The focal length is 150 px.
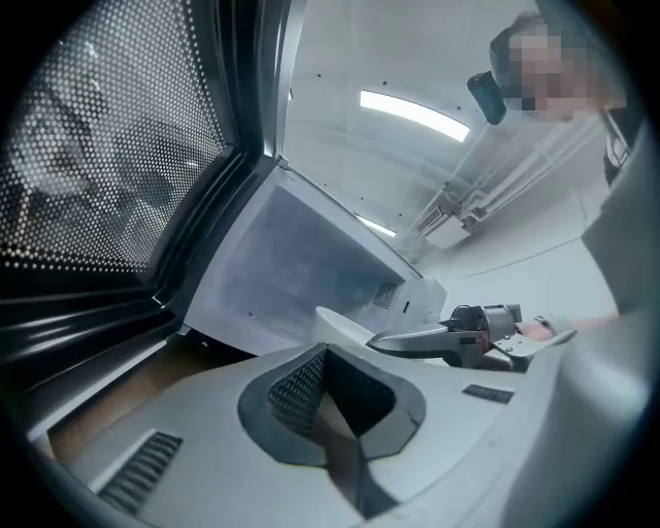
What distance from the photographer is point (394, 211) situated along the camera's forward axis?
11.530 ft

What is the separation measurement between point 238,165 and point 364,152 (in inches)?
124.52

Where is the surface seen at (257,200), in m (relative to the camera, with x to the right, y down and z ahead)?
(-0.086, -0.076, 0.165)

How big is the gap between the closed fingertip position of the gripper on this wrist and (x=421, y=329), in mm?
84

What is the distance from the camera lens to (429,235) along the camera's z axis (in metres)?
2.84

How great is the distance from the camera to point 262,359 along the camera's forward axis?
76 millimetres

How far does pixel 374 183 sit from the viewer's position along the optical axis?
3.04m

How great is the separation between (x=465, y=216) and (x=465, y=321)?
109.22 inches

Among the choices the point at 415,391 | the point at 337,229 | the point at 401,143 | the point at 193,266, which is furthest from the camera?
the point at 401,143

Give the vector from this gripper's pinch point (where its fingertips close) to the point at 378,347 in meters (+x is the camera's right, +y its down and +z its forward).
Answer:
(0.038, 0.024, 0.024)

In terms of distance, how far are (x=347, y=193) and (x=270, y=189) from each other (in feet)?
13.20

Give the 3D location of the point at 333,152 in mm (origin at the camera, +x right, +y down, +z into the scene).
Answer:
(65, -2308, 2767)

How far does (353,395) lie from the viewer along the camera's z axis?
72mm

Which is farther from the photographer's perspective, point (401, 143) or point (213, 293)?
point (401, 143)

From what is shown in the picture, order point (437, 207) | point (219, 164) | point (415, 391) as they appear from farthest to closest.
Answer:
point (437, 207)
point (219, 164)
point (415, 391)

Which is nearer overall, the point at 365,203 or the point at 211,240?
the point at 211,240

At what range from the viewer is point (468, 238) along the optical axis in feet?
7.80

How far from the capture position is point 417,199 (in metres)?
2.83

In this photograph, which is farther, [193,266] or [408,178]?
[408,178]

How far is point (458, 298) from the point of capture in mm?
2094

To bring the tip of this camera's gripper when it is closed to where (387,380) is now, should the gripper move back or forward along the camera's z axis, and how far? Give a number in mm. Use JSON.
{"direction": "back", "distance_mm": 52}

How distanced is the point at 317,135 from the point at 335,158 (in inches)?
23.52

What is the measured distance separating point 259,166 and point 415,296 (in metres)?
0.33

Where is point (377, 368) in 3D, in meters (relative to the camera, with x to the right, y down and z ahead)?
(0.024, 0.052, 0.068)

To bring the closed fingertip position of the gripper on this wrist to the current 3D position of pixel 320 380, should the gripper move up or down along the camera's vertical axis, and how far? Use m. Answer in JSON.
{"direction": "down", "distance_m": 0.023}

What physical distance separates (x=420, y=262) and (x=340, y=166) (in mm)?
3424

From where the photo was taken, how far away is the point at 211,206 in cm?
10.9
